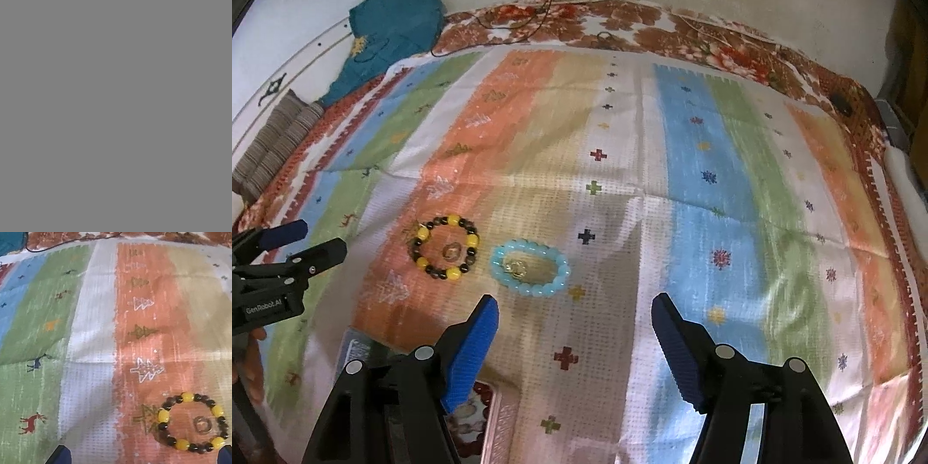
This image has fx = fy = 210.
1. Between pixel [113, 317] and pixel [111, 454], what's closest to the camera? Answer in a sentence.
The nearer one is pixel [111, 454].
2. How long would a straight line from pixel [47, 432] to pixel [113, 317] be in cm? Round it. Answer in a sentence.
My estimate is 19 cm.
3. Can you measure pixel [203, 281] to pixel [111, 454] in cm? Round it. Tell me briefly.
37 cm or so.
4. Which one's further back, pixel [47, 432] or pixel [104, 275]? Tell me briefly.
Pixel [104, 275], I'd say.
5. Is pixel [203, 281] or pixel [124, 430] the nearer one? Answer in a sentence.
Pixel [124, 430] is nearer the lens.
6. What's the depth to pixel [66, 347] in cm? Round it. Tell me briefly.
29 cm.
